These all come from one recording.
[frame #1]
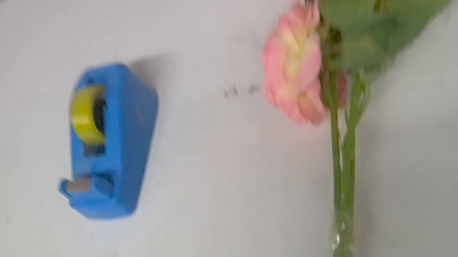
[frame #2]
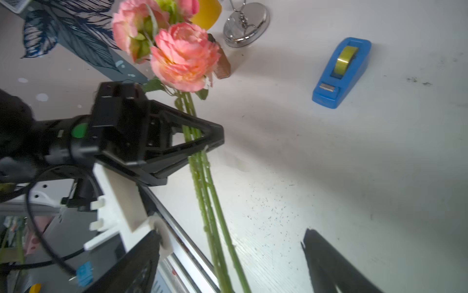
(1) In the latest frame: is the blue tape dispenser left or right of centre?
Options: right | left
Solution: right
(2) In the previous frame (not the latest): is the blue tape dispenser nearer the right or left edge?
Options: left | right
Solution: left
